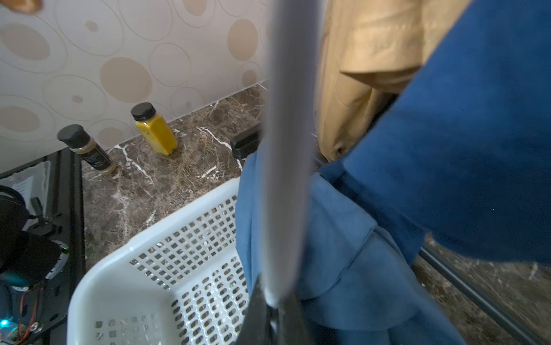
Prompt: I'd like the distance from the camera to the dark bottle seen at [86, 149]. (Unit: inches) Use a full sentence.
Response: From the lens, the dark bottle seen at [86, 149] is about 14.9 inches away.

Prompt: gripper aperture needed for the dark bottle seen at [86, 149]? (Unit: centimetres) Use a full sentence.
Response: The width across the dark bottle seen at [86, 149] works out to 4.0 centimetres.

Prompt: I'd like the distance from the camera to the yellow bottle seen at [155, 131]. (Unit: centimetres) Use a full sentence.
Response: From the lens, the yellow bottle seen at [155, 131] is about 40.5 centimetres away.

